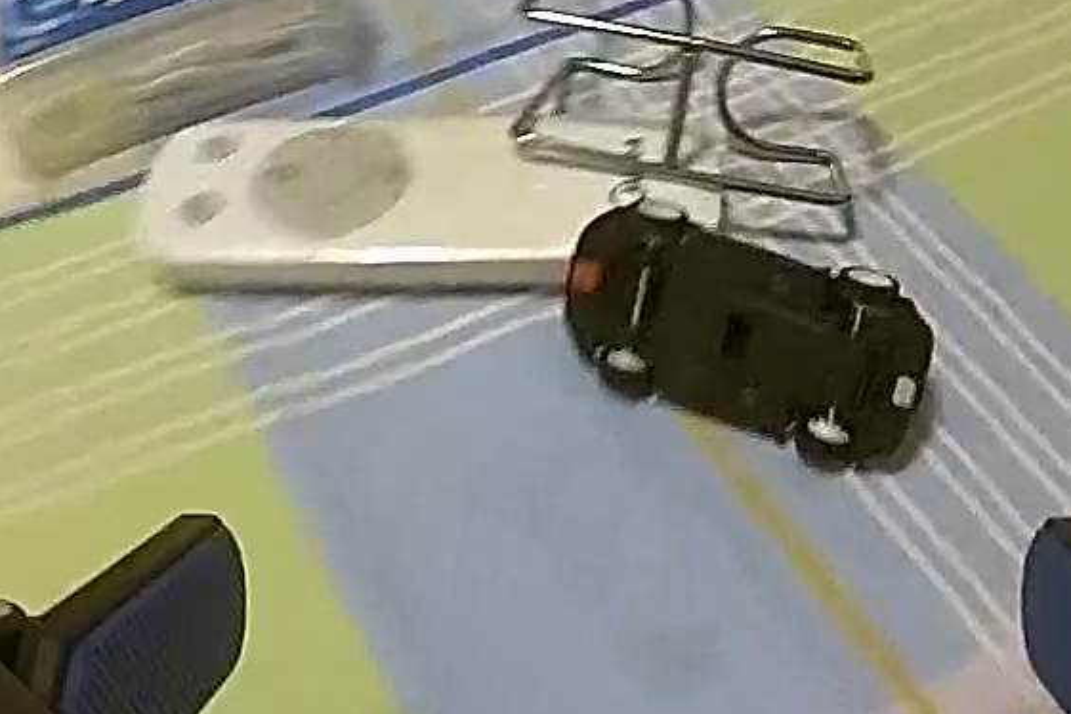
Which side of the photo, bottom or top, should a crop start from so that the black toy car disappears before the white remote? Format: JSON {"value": "bottom"}
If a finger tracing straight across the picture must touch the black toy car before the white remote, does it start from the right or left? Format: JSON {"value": "right"}
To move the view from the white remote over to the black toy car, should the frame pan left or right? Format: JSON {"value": "right"}
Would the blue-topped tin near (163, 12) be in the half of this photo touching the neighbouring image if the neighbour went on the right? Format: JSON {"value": "no"}
